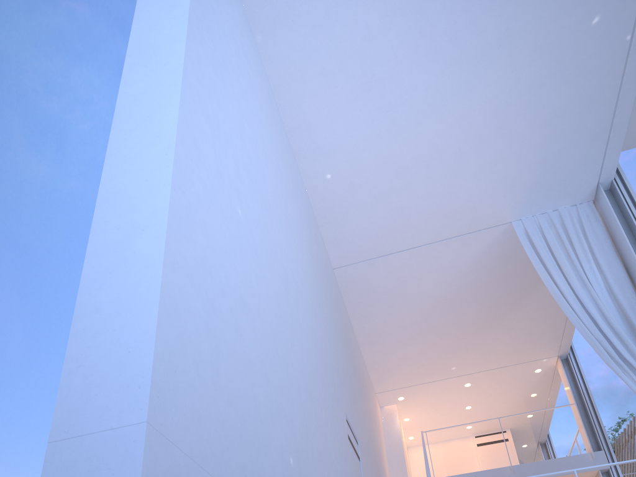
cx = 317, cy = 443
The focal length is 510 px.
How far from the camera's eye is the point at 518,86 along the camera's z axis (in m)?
2.64

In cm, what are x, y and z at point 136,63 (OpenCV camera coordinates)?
(-50, -105, 141)

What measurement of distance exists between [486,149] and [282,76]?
1.22 m

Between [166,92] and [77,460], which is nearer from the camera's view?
[77,460]

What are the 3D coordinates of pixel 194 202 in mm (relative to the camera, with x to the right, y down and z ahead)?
(-297, -580, 1230)

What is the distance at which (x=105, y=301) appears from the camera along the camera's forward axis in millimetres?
999

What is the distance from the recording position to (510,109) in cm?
274

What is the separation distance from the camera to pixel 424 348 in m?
4.54

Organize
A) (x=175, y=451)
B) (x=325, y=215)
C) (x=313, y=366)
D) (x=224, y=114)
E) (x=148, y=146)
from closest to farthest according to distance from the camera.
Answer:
(x=175, y=451) → (x=148, y=146) → (x=224, y=114) → (x=313, y=366) → (x=325, y=215)

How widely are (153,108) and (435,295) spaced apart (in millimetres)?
3001

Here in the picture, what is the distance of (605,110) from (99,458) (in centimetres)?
330

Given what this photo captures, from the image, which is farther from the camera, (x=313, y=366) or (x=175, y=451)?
(x=313, y=366)

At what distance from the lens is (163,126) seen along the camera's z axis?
123 centimetres

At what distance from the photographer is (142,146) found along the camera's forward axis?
47.8 inches

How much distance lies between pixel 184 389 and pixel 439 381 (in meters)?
4.31

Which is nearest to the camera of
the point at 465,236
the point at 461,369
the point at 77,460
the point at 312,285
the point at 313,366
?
the point at 77,460

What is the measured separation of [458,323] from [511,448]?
221 cm

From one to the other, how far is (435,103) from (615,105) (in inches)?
39.7

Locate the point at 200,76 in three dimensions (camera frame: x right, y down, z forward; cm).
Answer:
(-34, -105, 146)

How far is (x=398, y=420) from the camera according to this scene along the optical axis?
5.25m

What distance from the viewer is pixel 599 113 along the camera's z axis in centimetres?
280

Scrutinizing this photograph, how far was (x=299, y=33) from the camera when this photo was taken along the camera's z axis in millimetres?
2372

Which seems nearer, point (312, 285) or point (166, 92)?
point (166, 92)
